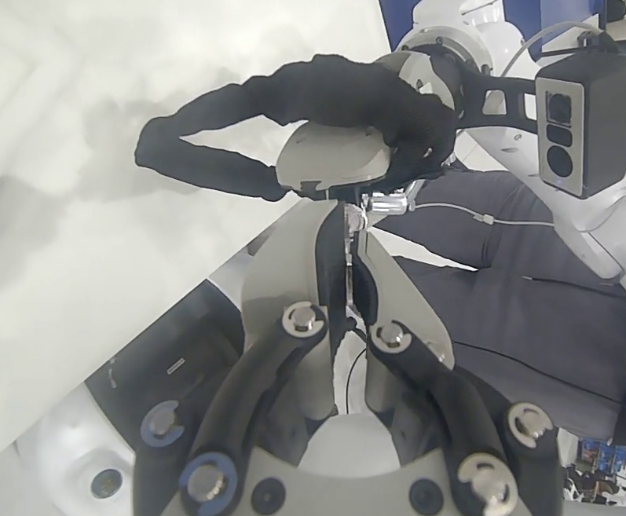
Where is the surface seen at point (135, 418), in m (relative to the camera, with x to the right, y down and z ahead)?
(-0.343, 0.310, 0.768)

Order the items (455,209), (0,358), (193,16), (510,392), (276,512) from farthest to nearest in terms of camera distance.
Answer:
(455,209), (510,392), (193,16), (0,358), (276,512)

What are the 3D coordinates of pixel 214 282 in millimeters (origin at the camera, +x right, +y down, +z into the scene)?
(-206, 51, 821)

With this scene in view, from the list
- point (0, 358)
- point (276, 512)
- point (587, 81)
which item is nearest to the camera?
point (276, 512)

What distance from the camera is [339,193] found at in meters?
0.163

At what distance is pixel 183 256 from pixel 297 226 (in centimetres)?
30.2

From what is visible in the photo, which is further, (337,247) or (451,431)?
(337,247)

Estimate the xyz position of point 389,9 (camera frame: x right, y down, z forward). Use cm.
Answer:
(15.0, -49.2, 69.7)

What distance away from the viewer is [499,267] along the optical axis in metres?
0.694

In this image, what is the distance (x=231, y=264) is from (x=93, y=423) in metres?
0.381

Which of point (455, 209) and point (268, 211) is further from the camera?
point (455, 209)

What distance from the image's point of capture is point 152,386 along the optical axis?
0.827 meters

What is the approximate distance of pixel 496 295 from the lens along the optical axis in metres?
0.673

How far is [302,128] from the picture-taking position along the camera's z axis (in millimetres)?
189

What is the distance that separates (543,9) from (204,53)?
559 mm

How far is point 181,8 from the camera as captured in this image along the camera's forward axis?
35.0 centimetres

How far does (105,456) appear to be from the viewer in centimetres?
66.6

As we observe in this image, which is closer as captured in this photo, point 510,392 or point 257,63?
point 257,63

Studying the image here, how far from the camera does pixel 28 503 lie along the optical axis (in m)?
0.933

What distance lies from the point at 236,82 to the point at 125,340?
284 mm

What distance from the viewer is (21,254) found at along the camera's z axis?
305 mm

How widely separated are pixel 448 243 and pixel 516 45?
562mm
